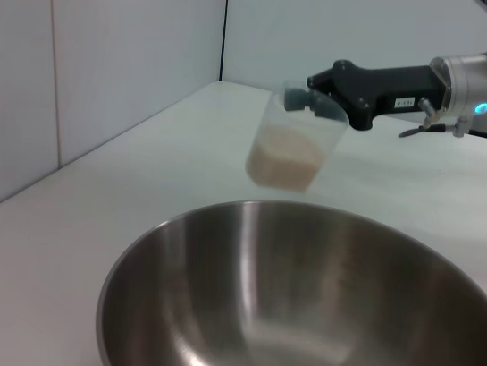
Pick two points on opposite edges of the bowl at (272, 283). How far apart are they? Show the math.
True size ≈ 21.8 cm
Edge pixels: (104, 283), (474, 283)
Apparent size = 474 − 104 = 370 px
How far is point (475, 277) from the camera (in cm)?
48.3
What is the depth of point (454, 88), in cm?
47.8
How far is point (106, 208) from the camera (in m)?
0.528
